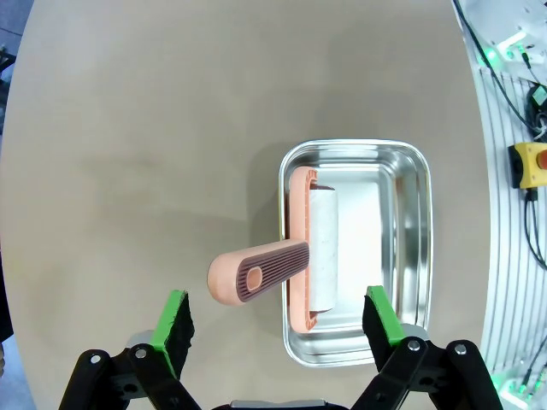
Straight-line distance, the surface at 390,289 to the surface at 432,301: 5.7 centimetres.
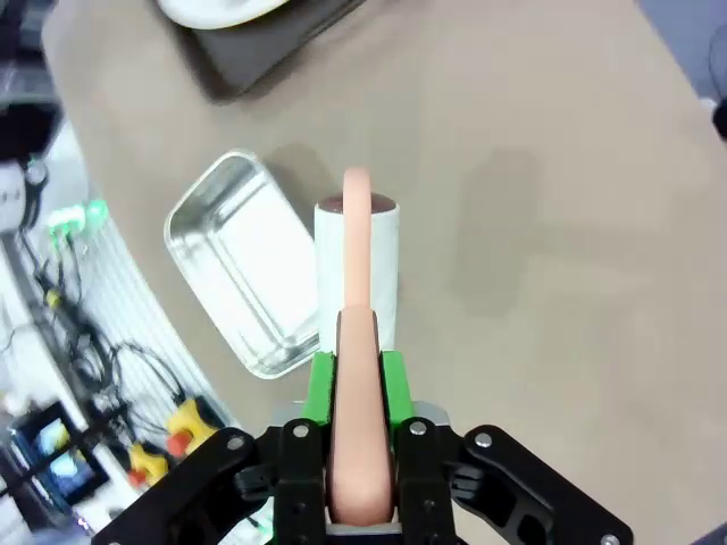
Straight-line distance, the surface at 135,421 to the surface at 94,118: 62.6 centimetres.
